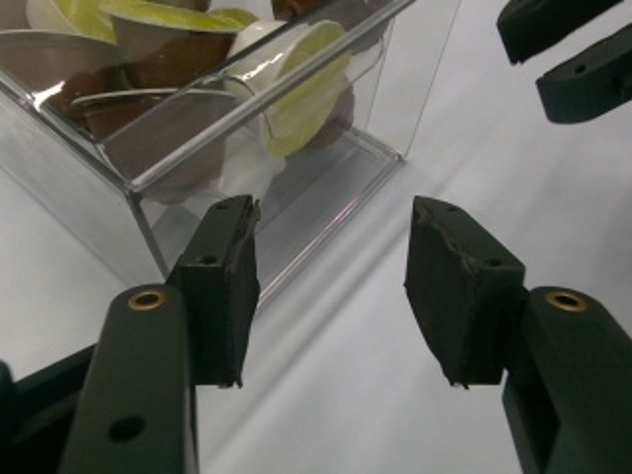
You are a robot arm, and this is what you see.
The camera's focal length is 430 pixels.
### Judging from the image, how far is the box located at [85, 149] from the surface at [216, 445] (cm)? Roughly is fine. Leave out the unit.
12

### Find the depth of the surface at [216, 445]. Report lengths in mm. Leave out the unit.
160

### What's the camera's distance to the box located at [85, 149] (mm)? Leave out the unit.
95

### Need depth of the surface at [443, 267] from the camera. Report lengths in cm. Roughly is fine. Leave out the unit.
9

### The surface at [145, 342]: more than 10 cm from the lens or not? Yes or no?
no

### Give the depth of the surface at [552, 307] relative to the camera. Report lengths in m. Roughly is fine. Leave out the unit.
0.07

